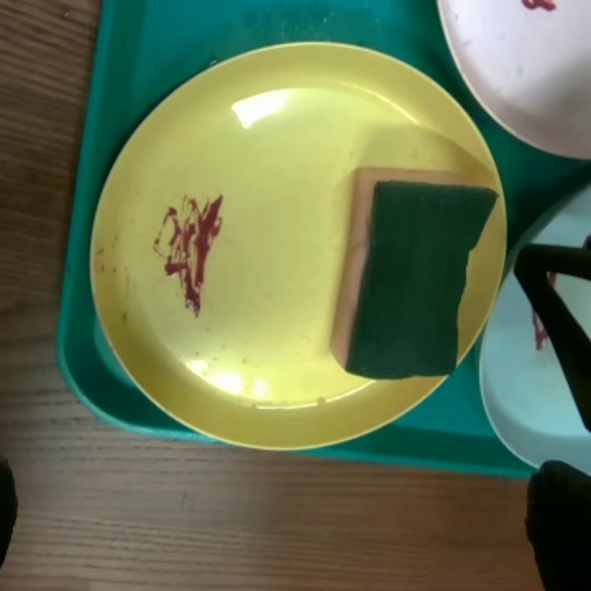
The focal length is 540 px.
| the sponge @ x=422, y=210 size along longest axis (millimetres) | 96 |
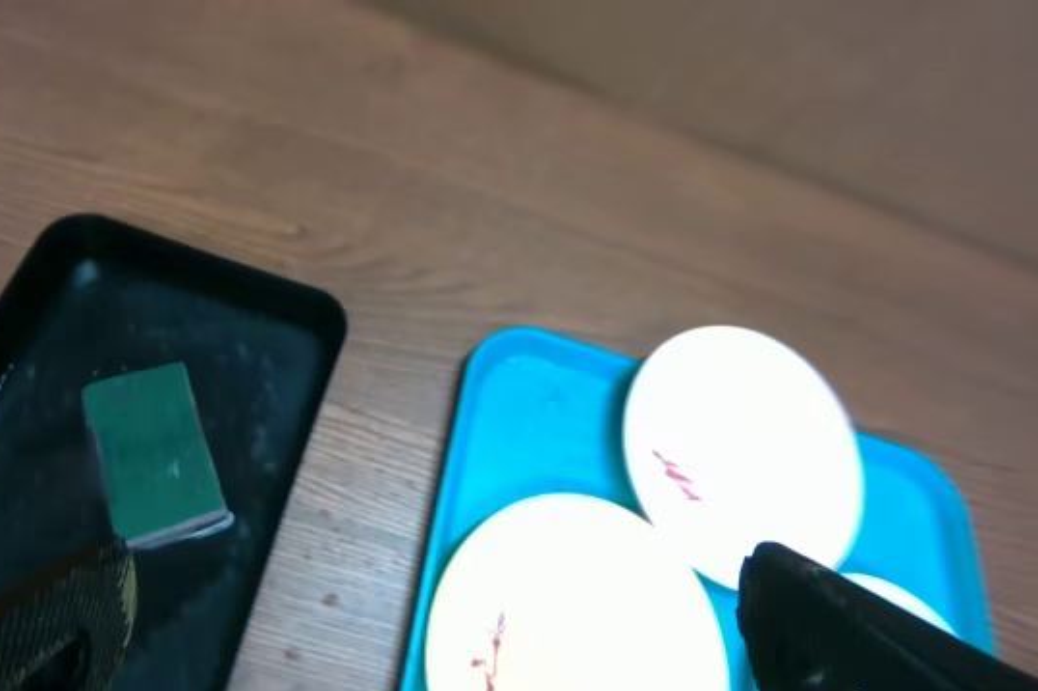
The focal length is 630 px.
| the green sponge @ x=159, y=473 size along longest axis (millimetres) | 95 |
